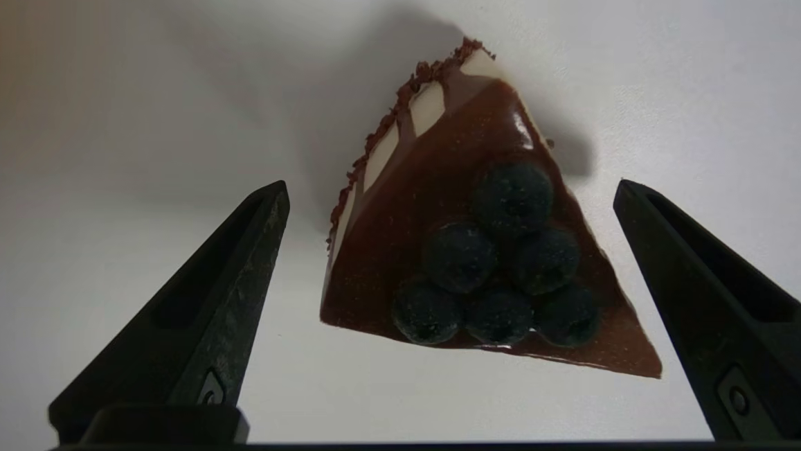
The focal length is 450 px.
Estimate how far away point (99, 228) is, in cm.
14.4
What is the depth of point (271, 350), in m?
0.163
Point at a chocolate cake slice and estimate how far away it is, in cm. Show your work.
Location: (471, 268)
Edges: (488, 350), (522, 103)
Span in pixels = sqrt((522 - 488)^2 + (350 - 103)^2) = 249 px
Real span ≈ 5.5 cm
Depth = focal length * real span / span in pixels = 450 * 5.5 / 249 = 9.9 cm
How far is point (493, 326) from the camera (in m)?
0.097
